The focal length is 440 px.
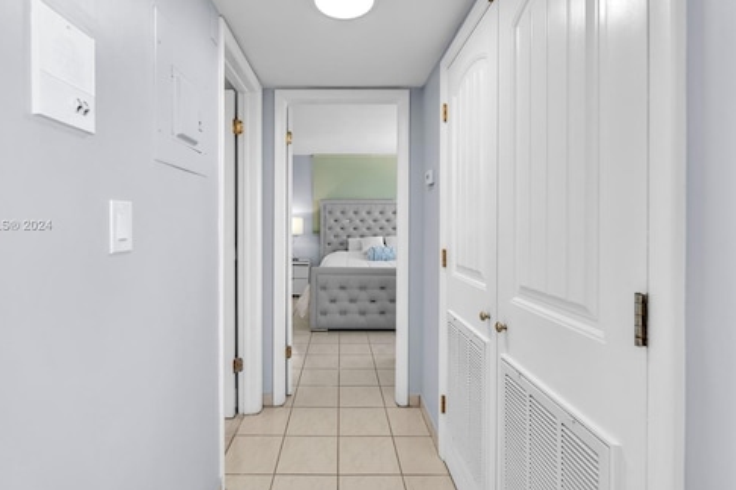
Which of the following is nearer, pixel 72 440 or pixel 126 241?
pixel 72 440

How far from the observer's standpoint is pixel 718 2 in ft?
2.26

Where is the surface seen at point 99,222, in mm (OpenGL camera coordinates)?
(-599, 52, -942)

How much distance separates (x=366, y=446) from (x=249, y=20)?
2214 mm

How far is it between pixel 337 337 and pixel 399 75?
2970mm

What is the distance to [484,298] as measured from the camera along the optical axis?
64.7 inches

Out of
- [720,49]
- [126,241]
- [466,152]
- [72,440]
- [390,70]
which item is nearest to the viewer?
[720,49]

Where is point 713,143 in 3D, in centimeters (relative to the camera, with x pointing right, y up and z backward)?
(54, 16, -71)

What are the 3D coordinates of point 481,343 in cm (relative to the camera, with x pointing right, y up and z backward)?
(42, -37, -169)

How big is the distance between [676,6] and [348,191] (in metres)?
6.62

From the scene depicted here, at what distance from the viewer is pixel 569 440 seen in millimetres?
1075

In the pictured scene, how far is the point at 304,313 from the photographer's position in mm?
5873

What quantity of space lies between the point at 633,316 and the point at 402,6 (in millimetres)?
1482

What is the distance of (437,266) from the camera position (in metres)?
2.45

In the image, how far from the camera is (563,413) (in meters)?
1.09

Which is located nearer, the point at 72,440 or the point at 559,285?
the point at 72,440

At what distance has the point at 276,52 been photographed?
2.24 meters

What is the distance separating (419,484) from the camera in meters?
2.11

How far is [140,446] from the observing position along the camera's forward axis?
1.16 metres

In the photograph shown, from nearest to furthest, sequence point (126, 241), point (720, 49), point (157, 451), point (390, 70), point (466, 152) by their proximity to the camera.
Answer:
point (720, 49) → point (126, 241) → point (157, 451) → point (466, 152) → point (390, 70)

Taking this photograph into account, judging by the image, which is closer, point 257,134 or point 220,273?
point 220,273

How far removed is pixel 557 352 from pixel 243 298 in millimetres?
2065

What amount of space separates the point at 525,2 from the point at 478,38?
1.43 feet
